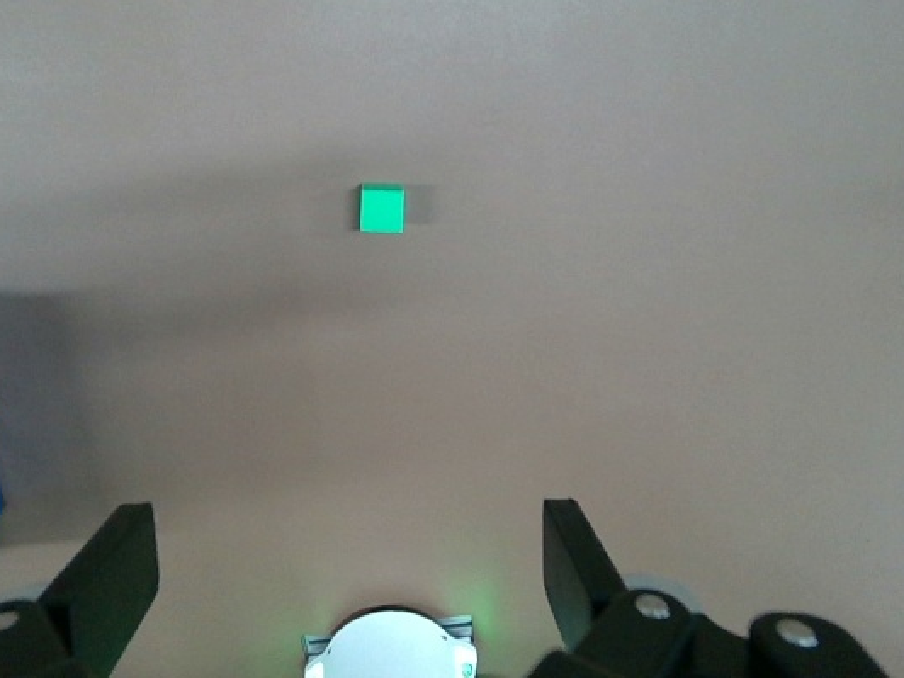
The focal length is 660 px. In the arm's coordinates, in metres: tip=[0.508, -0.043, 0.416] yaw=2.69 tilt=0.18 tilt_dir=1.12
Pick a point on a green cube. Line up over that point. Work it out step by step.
Green cube: pixel (381, 201)
Going straight down, the gripper lands at: (375, 205)
Gap right in the image: about 0.004 m
Gap up in the image: about 0.003 m
Image right, in the arm's axes = (cos(yaw), sin(yaw)) = (cos(2.69), sin(2.69)) = (-0.900, 0.436)
Image up, in the arm's axes = (-sin(yaw), cos(yaw)) = (-0.436, -0.900)
Move = gap right * image right + gap up * image up = 0.004 * (-0.900, 0.436) + 0.003 * (-0.436, -0.900) = (-0.005, -0.001) m
Target = tip + move = (0.508, -0.043) + (-0.005, -0.001) = (0.503, -0.044) m
Length of the move = sqrt((-0.005)^2 + (-0.001)^2) = 0.005 m
Lined up to begin with (within 0.02 m)? 0.005 < 0.02, so yes
